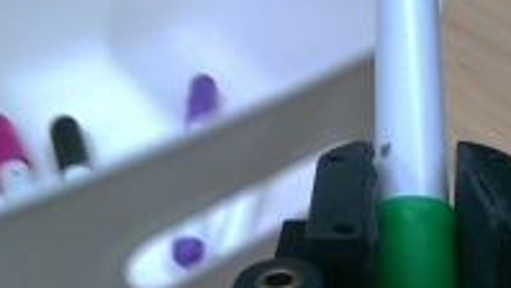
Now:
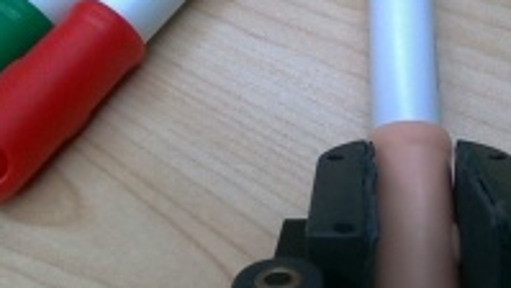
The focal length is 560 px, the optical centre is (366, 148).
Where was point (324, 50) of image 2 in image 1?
out of view
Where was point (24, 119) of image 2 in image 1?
out of view
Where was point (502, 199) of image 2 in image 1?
on the gripper
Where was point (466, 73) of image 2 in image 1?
out of view
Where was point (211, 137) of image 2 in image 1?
out of view
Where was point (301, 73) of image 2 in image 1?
out of view
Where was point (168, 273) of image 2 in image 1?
out of view
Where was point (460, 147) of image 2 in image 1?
on the gripper
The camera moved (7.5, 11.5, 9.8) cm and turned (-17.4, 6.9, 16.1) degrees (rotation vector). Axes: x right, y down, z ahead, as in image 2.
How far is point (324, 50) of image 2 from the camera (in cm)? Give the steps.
Same point in image 1: out of view, so can't triangulate
Depth ≈ 13.4 cm
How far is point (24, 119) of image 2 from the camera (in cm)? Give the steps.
Same point in image 1: out of view, so can't triangulate
Depth ≈ 10.9 cm
